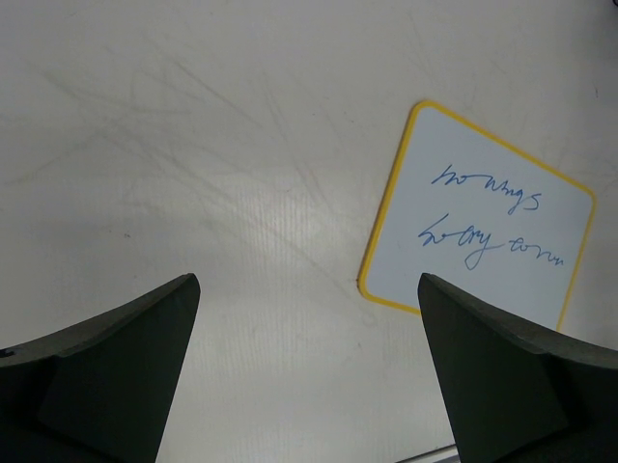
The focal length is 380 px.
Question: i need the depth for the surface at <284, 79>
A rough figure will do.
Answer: About 13 in from the camera.

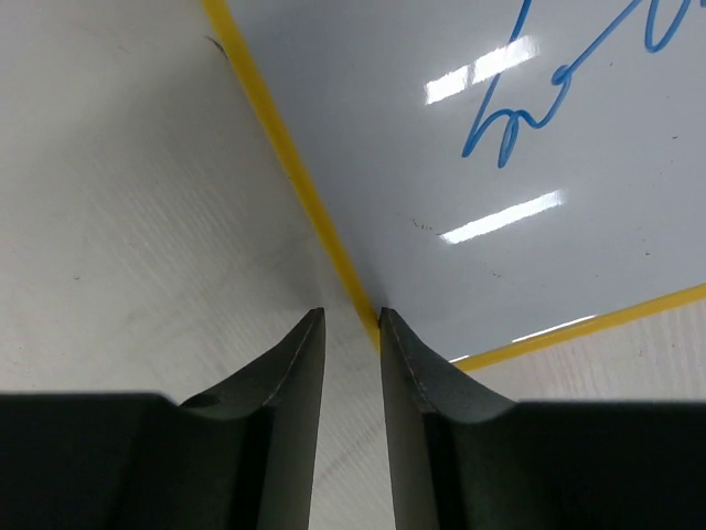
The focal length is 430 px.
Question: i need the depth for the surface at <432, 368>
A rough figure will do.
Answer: About 4 in from the camera.

